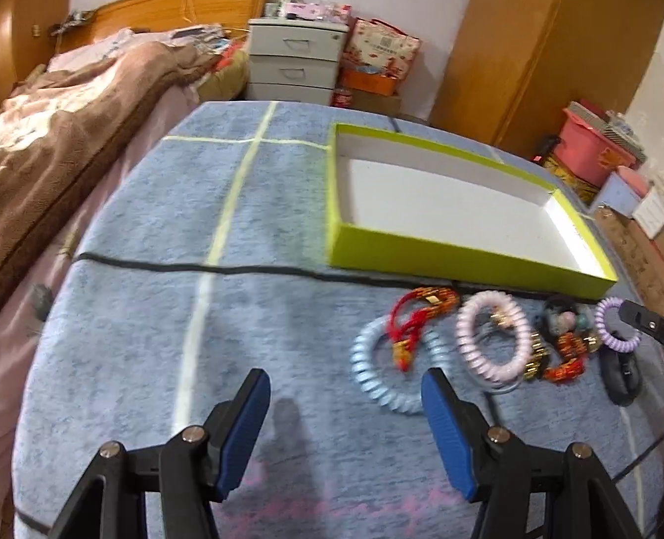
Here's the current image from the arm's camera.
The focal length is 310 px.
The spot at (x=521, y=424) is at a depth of 13 cm.
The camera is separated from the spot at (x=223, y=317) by 15 cm.
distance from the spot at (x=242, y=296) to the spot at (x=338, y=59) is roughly 127 cm
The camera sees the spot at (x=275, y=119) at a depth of 32 cm.
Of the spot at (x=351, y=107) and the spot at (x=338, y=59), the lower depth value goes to the spot at (x=338, y=59).
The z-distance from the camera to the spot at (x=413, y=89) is 154 cm.
